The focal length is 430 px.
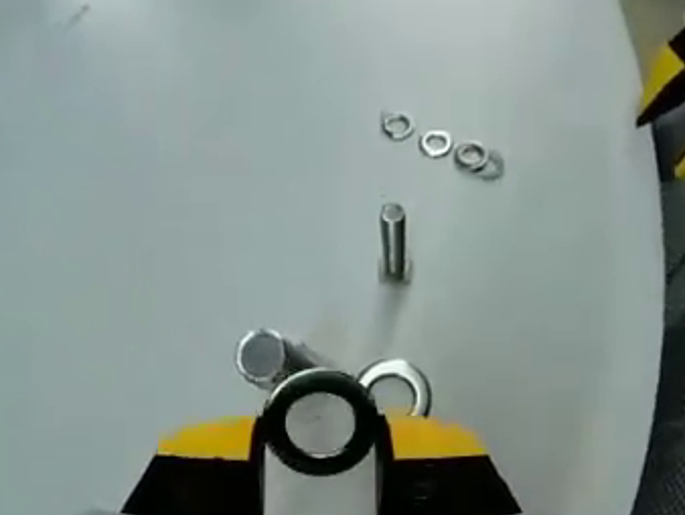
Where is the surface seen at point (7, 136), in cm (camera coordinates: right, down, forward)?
(-32.2, -11.1, 30.7)

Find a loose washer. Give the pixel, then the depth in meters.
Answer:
(394, 384), 0.192 meters

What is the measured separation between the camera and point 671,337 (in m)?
0.18

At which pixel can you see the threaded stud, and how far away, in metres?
(394, 242), 0.169 metres

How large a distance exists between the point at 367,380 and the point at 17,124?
39.1cm

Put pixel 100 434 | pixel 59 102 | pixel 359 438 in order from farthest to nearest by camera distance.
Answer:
pixel 59 102
pixel 100 434
pixel 359 438

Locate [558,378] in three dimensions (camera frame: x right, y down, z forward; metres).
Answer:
(0.104, 0.059, 0.182)

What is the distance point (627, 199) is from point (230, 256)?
23.2 centimetres

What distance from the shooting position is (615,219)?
0.21 metres

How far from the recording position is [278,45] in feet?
0.96

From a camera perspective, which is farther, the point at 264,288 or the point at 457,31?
the point at 457,31

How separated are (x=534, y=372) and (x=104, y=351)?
8.98 inches

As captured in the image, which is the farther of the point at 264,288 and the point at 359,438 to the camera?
the point at 264,288

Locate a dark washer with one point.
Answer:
(321, 420)

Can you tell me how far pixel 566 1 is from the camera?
28.4 cm

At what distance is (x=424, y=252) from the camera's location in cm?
21.6

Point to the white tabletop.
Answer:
(106,161)

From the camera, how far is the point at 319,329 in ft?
0.68

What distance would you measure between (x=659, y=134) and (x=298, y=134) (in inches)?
9.79

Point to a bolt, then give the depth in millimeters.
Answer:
(262, 355), 136 millimeters

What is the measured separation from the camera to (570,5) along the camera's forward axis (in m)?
0.28

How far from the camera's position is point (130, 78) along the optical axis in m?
0.31
